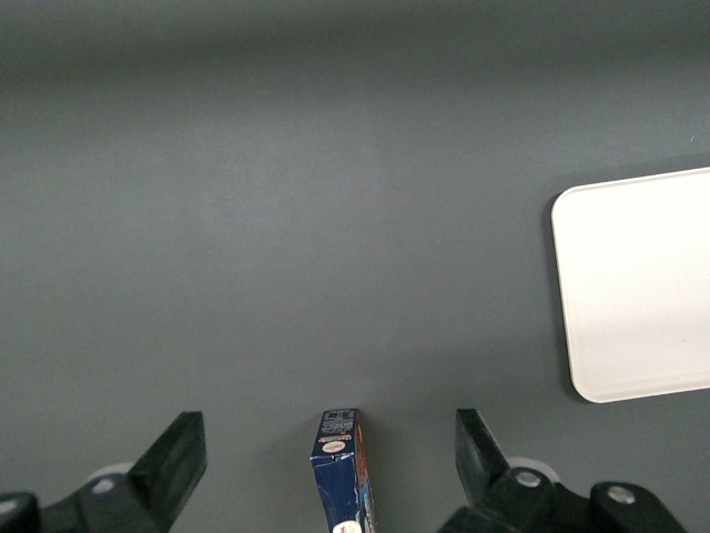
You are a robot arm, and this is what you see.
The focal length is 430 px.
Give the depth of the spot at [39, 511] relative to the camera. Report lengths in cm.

Roughly 10.1 cm

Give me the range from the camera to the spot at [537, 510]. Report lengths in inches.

Roughly 3.6 in

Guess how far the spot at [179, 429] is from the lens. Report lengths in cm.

Roughly 13.5 cm

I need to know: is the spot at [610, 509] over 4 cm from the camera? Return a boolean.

True

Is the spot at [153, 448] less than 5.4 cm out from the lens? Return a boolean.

False

